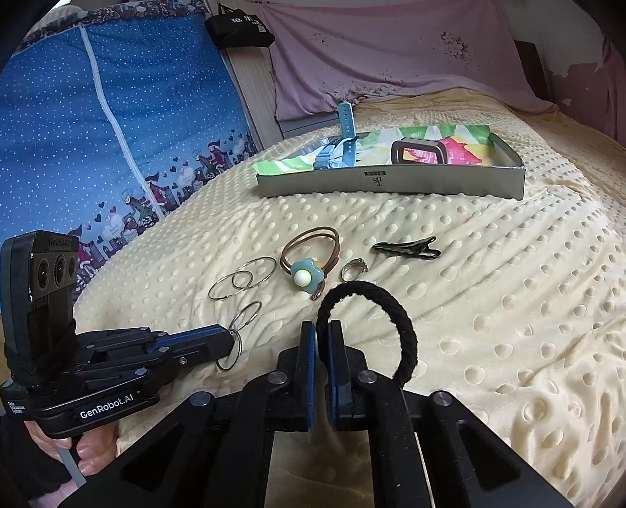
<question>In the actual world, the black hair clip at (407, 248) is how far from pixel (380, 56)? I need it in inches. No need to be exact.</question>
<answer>roughly 66 inches</answer>
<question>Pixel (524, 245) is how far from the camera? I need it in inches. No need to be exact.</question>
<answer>roughly 5 inches</answer>
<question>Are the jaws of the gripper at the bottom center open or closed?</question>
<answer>Nearly closed, pinching a black band.</answer>
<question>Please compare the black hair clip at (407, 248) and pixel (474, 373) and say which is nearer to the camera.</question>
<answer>pixel (474, 373)</answer>
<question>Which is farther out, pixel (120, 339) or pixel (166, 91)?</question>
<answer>pixel (166, 91)</answer>
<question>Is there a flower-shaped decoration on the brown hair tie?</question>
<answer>Yes, a bluish one.</answer>
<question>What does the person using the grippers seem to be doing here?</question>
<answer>Picking up or sorting small accessories on a bed.</answer>
